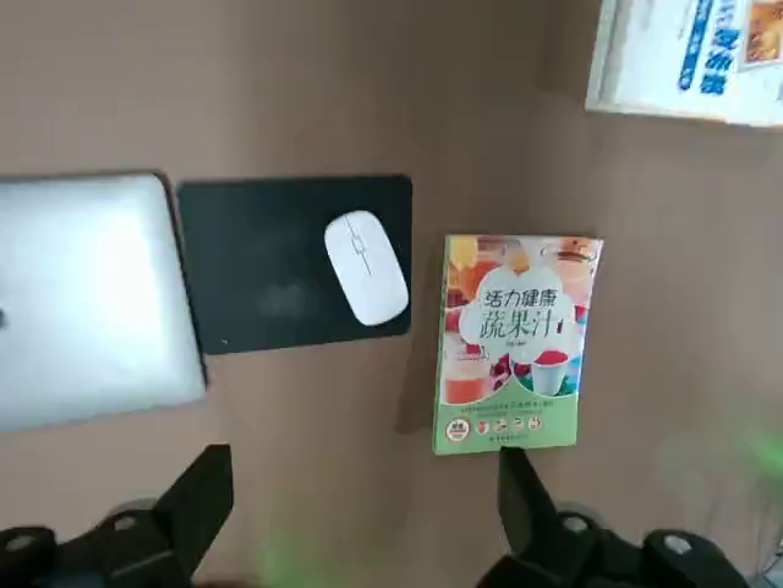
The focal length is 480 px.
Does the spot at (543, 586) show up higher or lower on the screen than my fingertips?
lower
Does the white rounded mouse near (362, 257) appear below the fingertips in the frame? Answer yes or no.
no
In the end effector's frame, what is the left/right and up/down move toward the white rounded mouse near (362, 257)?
1.0 inches left, then 2.1 inches up
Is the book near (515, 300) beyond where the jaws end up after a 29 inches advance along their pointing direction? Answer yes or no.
no
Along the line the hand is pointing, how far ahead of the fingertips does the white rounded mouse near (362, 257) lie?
11.4 inches
